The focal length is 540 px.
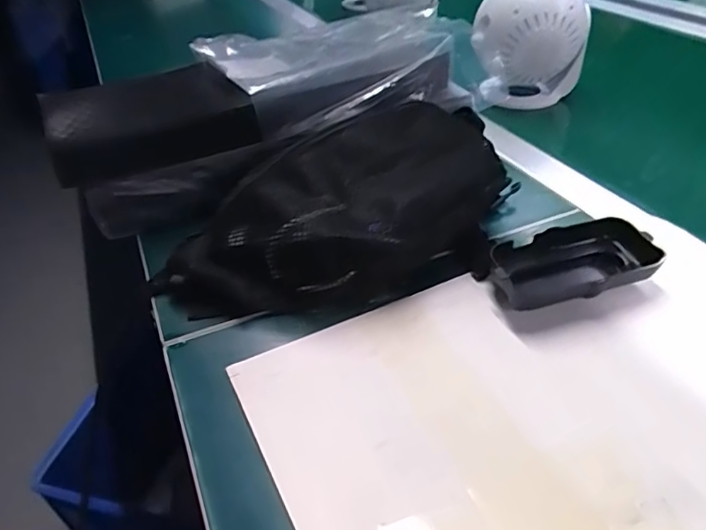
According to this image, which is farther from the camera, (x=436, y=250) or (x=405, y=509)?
(x=436, y=250)

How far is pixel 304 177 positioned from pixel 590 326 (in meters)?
0.22

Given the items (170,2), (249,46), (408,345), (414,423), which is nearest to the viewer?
(414,423)

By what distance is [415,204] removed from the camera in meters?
0.38

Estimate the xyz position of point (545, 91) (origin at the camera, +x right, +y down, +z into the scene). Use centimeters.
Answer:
(21.4, -19.3, 62.2)

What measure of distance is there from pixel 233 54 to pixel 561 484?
445mm

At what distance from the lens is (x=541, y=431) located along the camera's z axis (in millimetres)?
308

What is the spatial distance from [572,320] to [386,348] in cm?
12.4

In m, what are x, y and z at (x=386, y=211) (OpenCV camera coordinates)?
(0.023, -0.037, 0.379)

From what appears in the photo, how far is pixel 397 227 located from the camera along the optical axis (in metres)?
0.38

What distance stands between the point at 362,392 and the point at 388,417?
0.02m

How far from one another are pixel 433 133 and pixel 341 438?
0.793 ft

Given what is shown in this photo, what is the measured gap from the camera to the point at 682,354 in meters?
0.35

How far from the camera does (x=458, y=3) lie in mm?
1172

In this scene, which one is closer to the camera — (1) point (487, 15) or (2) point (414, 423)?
(2) point (414, 423)

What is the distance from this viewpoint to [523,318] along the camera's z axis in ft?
1.19

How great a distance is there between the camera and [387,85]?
0.48 metres

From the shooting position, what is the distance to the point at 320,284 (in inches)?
15.00

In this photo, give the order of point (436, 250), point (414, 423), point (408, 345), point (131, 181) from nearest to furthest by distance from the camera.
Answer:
1. point (414, 423)
2. point (408, 345)
3. point (436, 250)
4. point (131, 181)

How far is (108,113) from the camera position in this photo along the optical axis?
0.43m

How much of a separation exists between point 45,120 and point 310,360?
314mm

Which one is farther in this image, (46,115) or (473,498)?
(46,115)

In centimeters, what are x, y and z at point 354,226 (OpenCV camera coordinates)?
(0.1, -2.6, 37.3)
